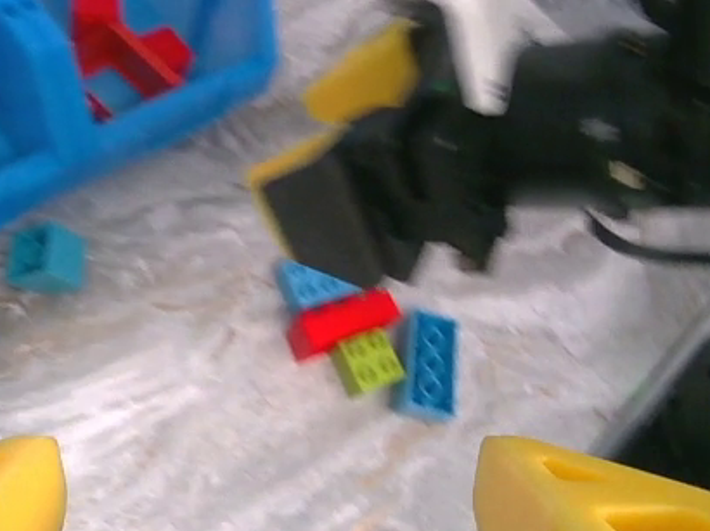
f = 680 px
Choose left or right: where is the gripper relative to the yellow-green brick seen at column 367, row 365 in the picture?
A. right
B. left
B
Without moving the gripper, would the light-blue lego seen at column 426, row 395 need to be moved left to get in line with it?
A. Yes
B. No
A
